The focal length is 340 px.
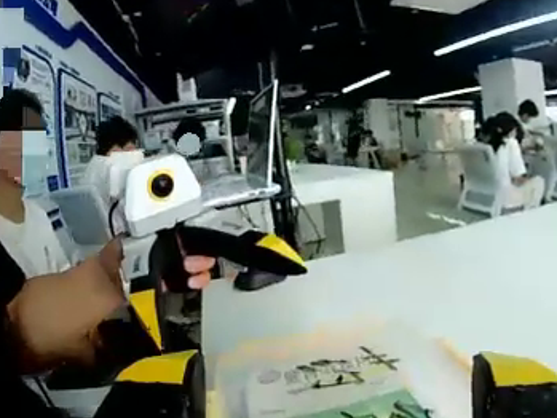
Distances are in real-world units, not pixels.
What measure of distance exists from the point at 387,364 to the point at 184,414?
0.165 metres

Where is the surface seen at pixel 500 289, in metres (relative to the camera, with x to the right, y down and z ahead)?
(0.331, 0.125, 0.422)

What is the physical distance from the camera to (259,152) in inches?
32.96

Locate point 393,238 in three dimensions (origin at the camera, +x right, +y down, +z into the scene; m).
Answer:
(0.782, 0.204, 2.211)

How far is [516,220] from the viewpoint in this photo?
2.396 feet

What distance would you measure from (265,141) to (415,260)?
434mm

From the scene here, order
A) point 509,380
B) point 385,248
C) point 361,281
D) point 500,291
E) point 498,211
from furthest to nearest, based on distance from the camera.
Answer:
point 498,211 > point 385,248 > point 361,281 > point 500,291 > point 509,380

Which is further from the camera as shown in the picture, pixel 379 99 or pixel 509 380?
pixel 379 99

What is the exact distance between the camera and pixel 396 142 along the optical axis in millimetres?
5071

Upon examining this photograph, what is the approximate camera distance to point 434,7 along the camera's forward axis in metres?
3.153

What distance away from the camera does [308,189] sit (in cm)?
211.9

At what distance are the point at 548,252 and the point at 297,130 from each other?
16.561 feet

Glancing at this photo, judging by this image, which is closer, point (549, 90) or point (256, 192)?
point (256, 192)

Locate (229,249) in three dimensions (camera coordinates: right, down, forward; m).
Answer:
(-0.044, 0.036, 0.298)

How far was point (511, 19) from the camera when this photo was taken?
10.700 ft

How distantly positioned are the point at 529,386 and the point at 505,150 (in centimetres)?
250.0

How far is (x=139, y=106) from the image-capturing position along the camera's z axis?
4678 mm

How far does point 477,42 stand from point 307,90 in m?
2.867

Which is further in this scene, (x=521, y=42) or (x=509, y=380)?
(x=521, y=42)

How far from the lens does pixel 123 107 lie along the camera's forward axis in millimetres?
3897

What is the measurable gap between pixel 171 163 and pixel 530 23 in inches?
201.78

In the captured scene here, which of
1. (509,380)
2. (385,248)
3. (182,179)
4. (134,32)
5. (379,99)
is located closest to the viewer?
(509,380)

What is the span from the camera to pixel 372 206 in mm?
2161
